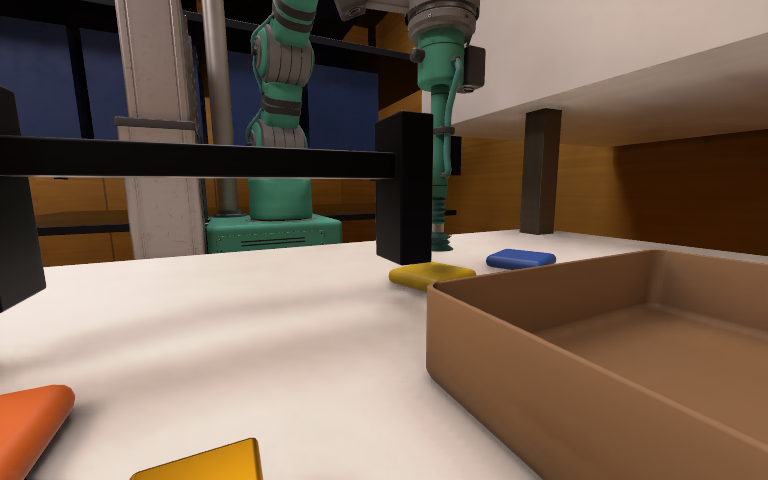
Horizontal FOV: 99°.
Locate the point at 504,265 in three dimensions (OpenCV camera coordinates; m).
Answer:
(0.146, 0.031, 0.402)

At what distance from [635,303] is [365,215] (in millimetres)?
1115

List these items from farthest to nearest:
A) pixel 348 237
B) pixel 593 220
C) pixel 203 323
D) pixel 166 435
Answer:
1. pixel 348 237
2. pixel 593 220
3. pixel 203 323
4. pixel 166 435

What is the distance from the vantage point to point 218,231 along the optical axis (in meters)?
0.685

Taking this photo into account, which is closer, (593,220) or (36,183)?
(593,220)

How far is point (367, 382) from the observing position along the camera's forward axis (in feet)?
0.563

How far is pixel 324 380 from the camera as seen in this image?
0.569 ft

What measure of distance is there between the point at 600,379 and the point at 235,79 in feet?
4.481

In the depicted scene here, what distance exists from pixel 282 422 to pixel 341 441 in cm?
2.9

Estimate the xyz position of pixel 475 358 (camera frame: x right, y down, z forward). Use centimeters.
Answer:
(3.8, 4.9, 13.7)

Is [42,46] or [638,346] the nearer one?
[638,346]

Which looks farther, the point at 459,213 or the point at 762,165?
the point at 459,213

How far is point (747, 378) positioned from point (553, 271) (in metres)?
0.100

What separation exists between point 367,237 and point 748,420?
3.130 meters

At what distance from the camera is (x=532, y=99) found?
615mm

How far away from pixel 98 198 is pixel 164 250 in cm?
232.9

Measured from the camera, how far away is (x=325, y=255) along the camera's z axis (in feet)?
1.651

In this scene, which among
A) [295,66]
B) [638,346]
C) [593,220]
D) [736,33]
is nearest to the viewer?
[638,346]

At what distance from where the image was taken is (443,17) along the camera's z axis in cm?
28.7

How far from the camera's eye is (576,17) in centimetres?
53.0

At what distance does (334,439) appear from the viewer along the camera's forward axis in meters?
0.133

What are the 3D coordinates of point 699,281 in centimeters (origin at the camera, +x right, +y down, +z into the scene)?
(22.8, 3.0, 24.0)

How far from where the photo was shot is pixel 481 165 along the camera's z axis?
2.008 m
